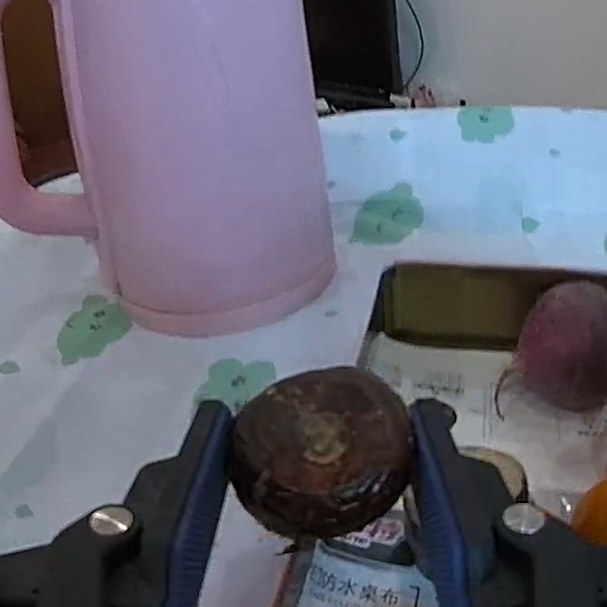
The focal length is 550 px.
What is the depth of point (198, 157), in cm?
25.0
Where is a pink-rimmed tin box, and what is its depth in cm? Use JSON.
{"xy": [380, 317], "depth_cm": 24.4}
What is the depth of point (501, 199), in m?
0.370
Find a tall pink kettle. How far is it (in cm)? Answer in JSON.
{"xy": [190, 91], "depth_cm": 23.6}
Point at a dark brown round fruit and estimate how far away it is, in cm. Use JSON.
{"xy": [321, 467], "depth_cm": 9.9}
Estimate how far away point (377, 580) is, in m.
0.153
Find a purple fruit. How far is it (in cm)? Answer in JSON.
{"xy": [574, 345], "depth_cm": 19.4}
